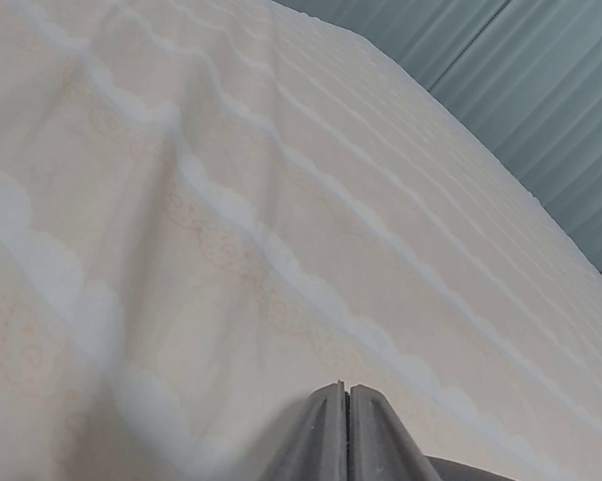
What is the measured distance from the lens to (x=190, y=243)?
118 millimetres

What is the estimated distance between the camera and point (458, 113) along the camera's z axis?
4.250 feet

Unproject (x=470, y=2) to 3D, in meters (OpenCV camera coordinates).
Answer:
(0.702, -1.040, 1.070)

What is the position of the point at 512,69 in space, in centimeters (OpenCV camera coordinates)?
(89.6, -74.6, 110.8)

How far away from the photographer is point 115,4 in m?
0.206

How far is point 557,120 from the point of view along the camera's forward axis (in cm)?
110.1

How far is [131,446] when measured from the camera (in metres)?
0.069

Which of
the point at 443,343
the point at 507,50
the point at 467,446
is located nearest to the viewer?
the point at 467,446

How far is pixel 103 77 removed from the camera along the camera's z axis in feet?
0.483

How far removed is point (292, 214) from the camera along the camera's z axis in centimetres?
16.3

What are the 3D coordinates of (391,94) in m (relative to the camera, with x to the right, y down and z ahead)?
(0.165, -0.279, 0.564)

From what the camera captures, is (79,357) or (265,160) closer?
(79,357)

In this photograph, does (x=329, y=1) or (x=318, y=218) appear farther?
(x=329, y=1)

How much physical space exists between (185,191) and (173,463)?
0.320 feet

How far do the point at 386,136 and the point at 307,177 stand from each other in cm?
19.5

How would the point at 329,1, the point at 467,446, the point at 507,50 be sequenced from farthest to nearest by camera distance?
the point at 329,1 > the point at 507,50 > the point at 467,446

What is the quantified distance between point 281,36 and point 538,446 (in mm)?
511

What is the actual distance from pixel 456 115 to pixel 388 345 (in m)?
1.473

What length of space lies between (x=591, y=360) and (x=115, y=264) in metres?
0.467

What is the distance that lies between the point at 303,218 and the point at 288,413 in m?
0.095

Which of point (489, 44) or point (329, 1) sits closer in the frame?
point (489, 44)

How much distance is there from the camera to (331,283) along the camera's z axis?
14.7cm

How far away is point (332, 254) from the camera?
0.526 ft
